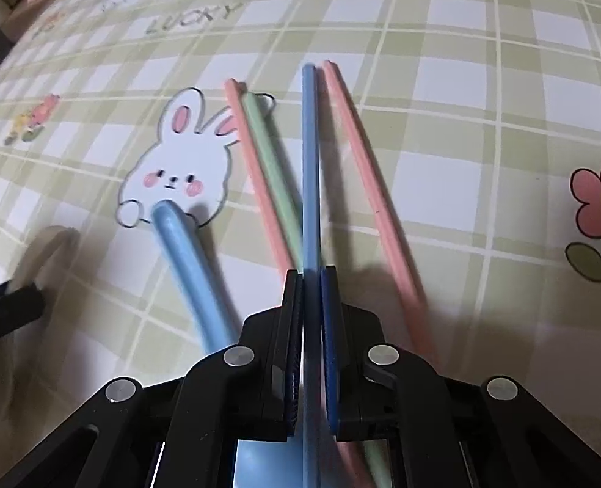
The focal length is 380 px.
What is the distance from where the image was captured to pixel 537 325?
113mm

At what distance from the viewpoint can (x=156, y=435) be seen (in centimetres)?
6.9

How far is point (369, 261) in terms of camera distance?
0.461 feet

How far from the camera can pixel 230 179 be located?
174 millimetres

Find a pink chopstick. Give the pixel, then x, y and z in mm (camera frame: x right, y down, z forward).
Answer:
(377, 201), at (31, -17, 148)

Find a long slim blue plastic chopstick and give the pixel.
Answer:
[311, 167]

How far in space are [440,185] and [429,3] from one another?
5.12 inches

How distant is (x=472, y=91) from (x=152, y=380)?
0.194m

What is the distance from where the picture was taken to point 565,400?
10.0 centimetres

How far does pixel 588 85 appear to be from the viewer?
0.136 m

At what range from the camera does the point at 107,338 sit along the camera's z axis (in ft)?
0.526

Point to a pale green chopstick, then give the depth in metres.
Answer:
[277, 179], 0.163 metres

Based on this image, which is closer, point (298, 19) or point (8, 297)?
point (8, 297)

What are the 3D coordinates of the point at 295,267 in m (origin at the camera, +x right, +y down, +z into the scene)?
(-0.002, 0.009, 0.146)

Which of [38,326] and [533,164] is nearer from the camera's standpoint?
[533,164]

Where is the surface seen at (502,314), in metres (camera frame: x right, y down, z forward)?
(0.071, 0.027, 0.118)

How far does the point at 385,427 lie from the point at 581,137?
14.9cm

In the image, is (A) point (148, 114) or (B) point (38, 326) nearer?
(B) point (38, 326)

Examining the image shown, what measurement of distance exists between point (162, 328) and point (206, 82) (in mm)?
144

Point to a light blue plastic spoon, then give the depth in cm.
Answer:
(195, 276), 15.0 cm

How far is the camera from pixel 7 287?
0.550 ft
